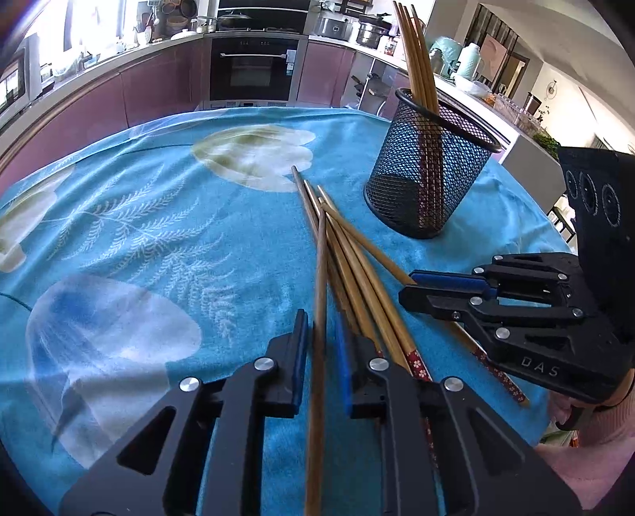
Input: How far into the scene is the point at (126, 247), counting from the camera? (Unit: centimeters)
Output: Roughly 13.0 cm
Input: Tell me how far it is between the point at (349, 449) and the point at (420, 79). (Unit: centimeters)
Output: Roughly 26.0 cm
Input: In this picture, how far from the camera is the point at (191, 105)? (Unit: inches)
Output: Roughly 62.8 in
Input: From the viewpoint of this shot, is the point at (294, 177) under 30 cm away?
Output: Yes
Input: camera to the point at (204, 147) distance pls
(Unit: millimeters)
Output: Roughly 211 mm
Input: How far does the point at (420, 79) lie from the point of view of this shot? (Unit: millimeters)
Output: Roughly 151 mm
